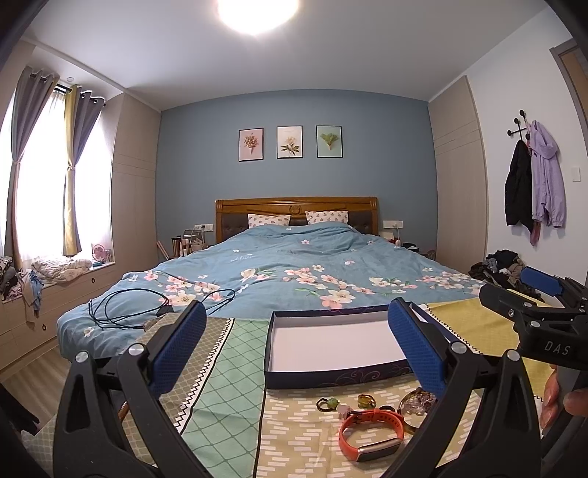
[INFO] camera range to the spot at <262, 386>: 0.25 m.
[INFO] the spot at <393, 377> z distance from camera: 0.25 m.
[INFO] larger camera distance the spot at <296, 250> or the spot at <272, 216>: The spot at <272, 216>.
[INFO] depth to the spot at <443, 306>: 0.43 m.
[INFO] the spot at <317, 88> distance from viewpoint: 2.34 m.
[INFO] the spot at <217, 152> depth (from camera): 2.47 m.
